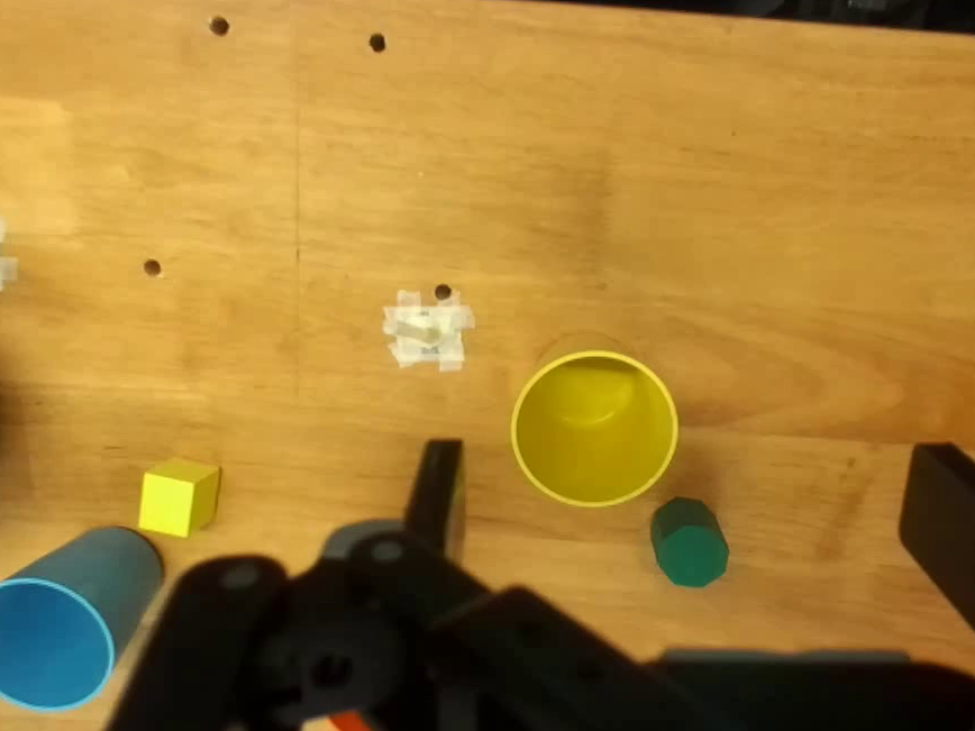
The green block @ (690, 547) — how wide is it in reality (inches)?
About 1.5 inches.
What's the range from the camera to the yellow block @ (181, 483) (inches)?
About 18.0 inches.
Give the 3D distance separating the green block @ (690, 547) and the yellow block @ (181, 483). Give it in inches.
About 11.1 inches.
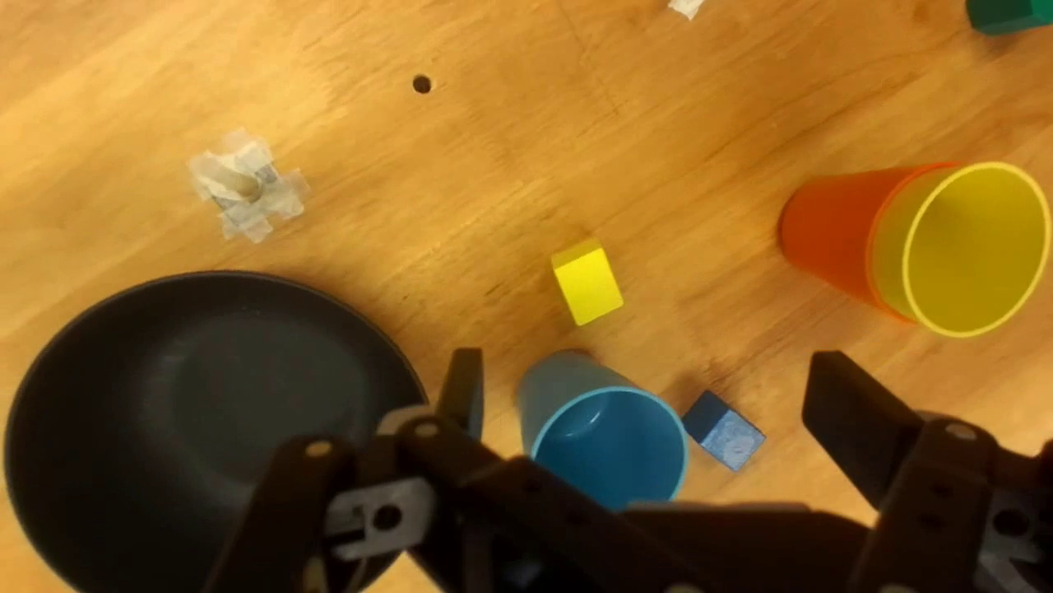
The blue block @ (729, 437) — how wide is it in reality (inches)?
About 1.1 inches.
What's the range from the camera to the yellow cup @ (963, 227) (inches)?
About 11.8 inches.
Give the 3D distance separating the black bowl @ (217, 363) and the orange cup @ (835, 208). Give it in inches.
About 12.8 inches.
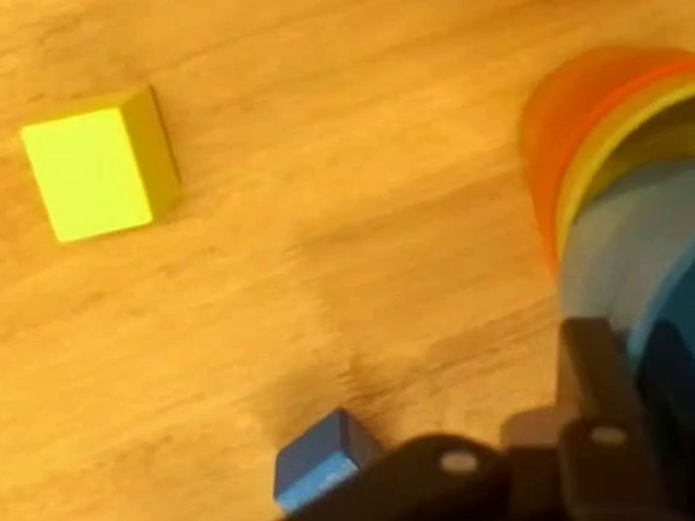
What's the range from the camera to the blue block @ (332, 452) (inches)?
About 13.4 inches.
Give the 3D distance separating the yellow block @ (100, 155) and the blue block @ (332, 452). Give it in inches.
About 4.6 inches.
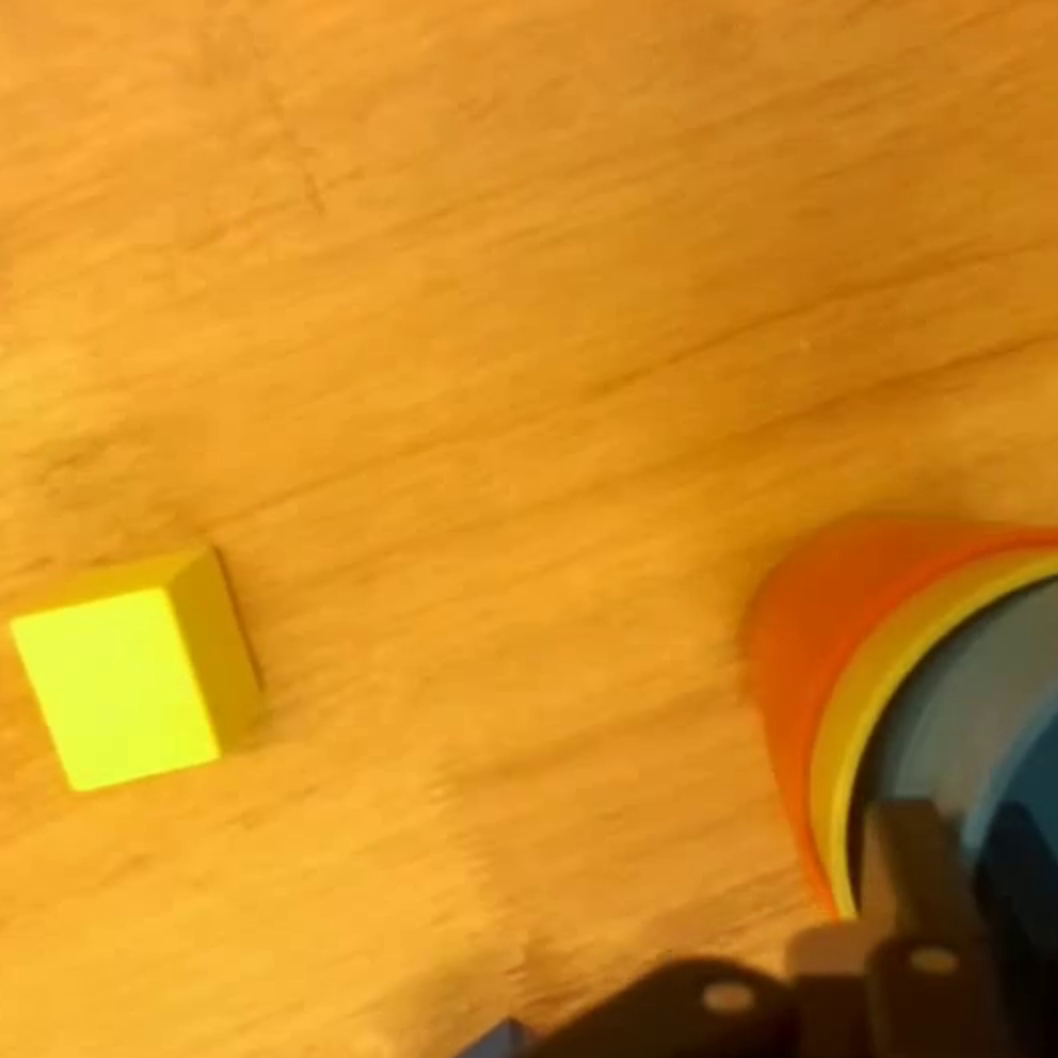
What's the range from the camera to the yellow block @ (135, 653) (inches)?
About 10.3 inches.
